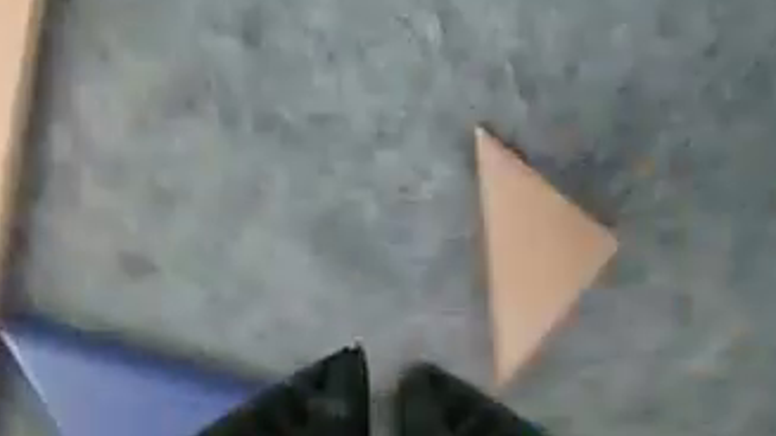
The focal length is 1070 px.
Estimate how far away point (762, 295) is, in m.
0.211
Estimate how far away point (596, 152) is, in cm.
20.4
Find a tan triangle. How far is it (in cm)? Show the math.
Location: (537, 249)
Edges: (485, 256), (618, 244)
Size in the image = sqrt((618 - 485)**2 + (256 - 244)**2) = 134 px
Physical size ~ 2.5 cm
Distance = focal length * physical size / size in the image = 1070 * 2.5 / 134 = 20.0 cm
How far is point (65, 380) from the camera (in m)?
0.191
